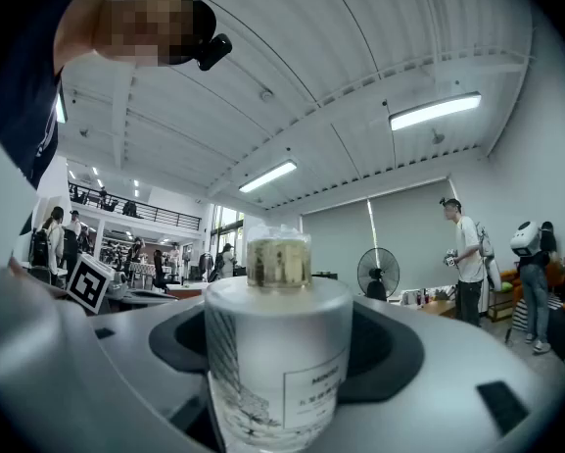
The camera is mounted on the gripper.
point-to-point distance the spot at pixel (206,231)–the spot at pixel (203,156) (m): 5.75
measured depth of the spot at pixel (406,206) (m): 2.47
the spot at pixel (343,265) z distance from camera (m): 3.18
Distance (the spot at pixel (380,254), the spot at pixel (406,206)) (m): 1.35
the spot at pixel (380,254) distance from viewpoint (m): 2.07
